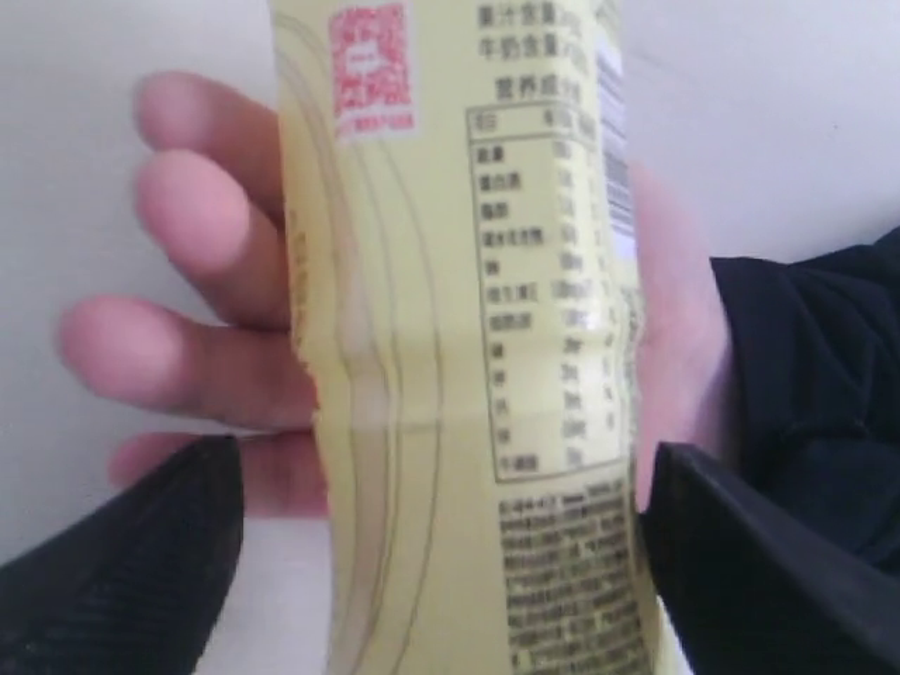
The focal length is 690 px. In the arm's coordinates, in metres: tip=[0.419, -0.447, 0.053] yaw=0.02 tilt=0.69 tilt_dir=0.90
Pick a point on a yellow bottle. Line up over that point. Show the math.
Yellow bottle: at (464, 353)
Going straight down, the gripper lands at: (457, 490)
Error right in the picture ≈ -0.015 m
Error up in the picture ≈ 0.020 m
Picture right, in the arm's axes = (cos(yaw), sin(yaw)) = (cos(0.02), sin(0.02)) = (1.000, 0.020)
Picture up, in the arm's axes = (-sin(yaw), cos(yaw)) = (-0.020, 1.000)
Move = error right · picture right + error up · picture up = -0.015 · (1.000, 0.020) + 0.020 · (-0.020, 1.000) = (-0.015, 0.020) m
New position = tip + move = (0.419, -0.447) + (-0.015, 0.020) = (0.404, -0.427) m
Distance to move = √((-0.015)² + 0.020²) = 0.025 m
Lined up already (within 0.02 m)? 0.025 ≥ 0.02, so no
